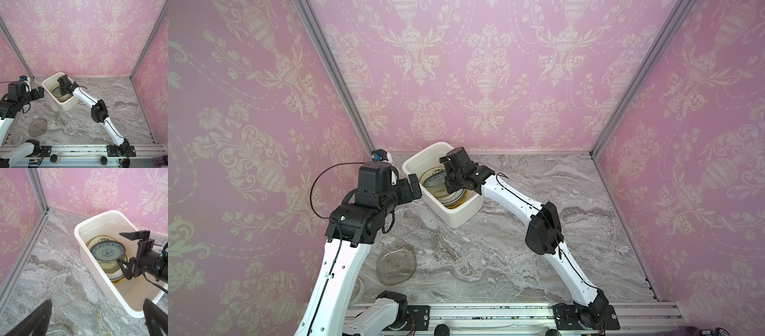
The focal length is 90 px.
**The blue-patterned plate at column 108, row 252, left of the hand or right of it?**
right

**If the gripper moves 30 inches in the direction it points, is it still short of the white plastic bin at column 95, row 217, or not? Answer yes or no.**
No.

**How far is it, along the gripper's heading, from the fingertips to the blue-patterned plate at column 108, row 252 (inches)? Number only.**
13.0

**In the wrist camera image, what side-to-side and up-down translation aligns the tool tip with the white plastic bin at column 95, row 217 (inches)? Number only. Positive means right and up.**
-0.2, 1.2

